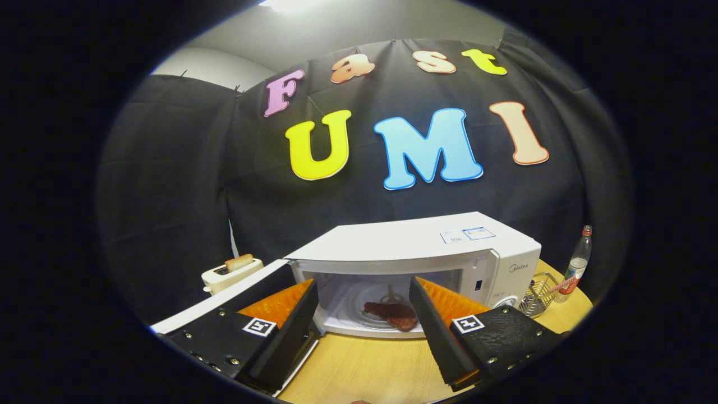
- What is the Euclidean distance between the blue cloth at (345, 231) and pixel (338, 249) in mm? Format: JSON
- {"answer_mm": null}
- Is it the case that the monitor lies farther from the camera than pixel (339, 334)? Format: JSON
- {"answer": null}
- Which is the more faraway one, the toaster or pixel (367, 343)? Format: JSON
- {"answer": "toaster"}
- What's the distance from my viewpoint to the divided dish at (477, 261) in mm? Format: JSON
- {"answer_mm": null}
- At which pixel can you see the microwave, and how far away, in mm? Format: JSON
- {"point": [426, 247], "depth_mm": 255}
